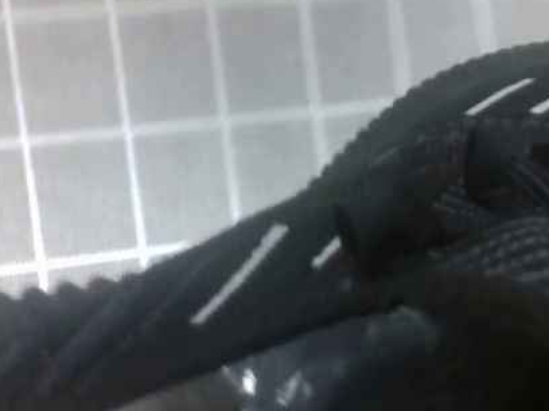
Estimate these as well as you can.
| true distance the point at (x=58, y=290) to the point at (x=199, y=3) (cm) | 12.8 |
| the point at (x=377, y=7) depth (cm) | 34.6 |
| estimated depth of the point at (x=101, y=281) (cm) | 31.0 |
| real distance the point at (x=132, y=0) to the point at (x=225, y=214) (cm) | 9.3 |
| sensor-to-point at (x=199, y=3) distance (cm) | 33.3 |
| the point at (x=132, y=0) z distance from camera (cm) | 32.9 |
